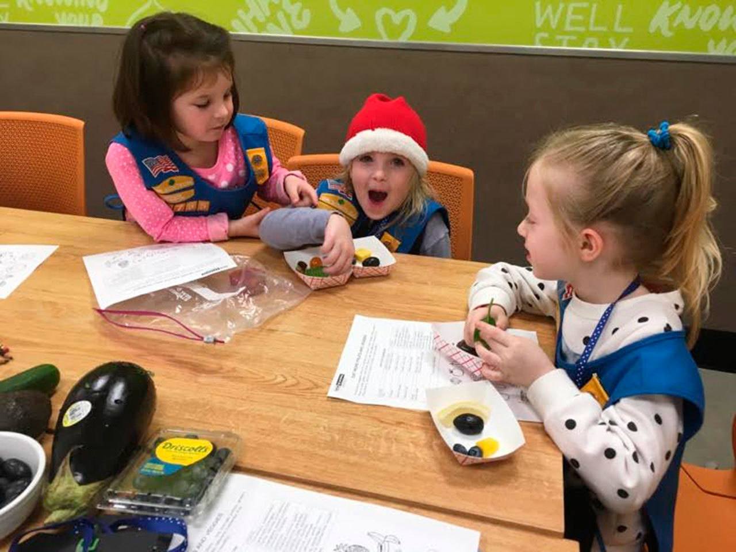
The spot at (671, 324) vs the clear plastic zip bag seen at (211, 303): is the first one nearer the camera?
Yes.
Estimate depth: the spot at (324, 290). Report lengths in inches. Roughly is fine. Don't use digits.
Fifty-five inches.
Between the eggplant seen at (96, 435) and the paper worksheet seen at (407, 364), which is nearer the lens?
The eggplant.
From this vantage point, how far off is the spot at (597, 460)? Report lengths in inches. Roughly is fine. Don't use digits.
Forty-two inches.
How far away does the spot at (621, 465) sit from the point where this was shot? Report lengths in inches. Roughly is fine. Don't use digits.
Forty-two inches.
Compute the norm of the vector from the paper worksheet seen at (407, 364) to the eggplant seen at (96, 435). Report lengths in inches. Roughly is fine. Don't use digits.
Sixteen inches.
